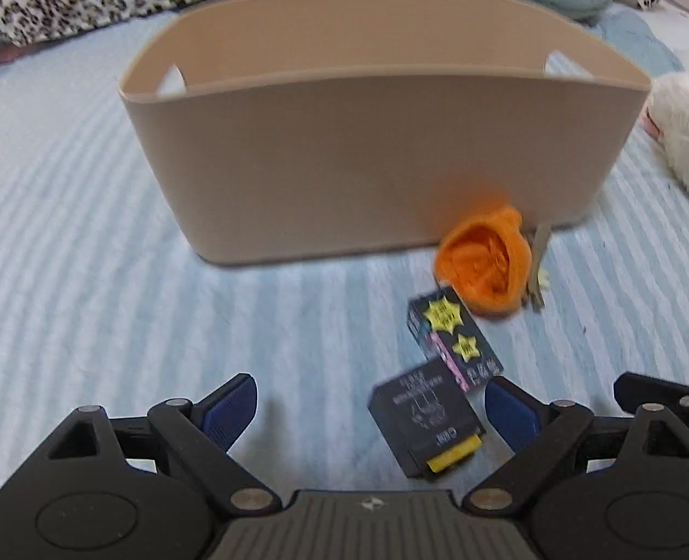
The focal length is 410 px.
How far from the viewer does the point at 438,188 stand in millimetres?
196

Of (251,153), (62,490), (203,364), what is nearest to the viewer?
(62,490)

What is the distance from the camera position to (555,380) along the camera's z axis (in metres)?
0.186

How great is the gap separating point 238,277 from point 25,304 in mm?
158

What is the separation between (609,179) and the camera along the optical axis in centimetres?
28.7

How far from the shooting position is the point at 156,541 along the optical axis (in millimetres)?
47

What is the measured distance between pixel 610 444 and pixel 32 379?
0.270 m

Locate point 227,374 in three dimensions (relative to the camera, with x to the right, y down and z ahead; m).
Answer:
(-0.058, 0.046, 0.192)

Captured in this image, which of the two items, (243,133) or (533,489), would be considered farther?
(243,133)

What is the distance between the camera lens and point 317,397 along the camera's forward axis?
0.186 meters

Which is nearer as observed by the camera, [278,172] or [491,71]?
[491,71]

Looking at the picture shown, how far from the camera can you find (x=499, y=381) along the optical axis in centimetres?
13.0

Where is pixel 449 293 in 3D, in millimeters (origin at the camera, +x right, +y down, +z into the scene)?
(51, 6, 191)

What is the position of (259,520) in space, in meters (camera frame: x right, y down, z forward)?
(-0.014, 0.038, 0.055)

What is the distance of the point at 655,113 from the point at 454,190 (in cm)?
33.0

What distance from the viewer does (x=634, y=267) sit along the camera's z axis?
0.232m

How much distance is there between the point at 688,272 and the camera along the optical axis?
0.226 meters

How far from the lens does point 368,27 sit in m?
0.295

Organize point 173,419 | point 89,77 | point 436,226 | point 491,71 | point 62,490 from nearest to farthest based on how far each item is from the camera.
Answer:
point 62,490 → point 173,419 → point 491,71 → point 436,226 → point 89,77

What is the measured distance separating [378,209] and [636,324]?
6.88 inches

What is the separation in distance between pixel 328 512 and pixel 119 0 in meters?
0.827

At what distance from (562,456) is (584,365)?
15.0 centimetres

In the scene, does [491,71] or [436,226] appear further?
[436,226]
